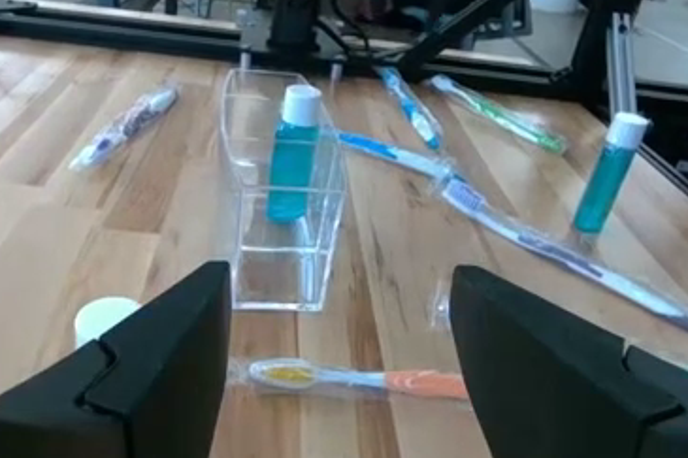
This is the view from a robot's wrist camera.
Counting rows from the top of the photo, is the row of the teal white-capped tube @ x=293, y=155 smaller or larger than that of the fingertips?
smaller
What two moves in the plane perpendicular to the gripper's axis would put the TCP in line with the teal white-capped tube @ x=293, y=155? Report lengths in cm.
left: 1.1 cm; down: 5.5 cm
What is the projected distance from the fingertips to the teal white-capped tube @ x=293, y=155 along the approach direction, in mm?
around 282 mm
